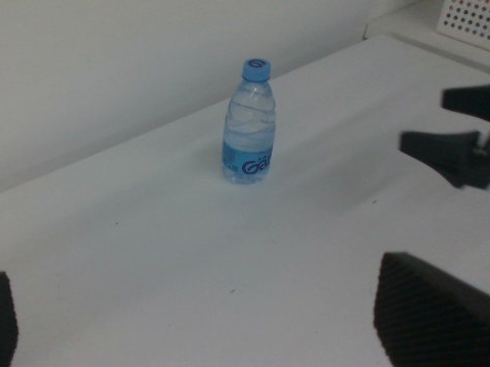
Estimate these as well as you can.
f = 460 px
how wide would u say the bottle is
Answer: 60 millimetres.
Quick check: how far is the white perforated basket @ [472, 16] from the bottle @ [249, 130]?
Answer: 650 millimetres.
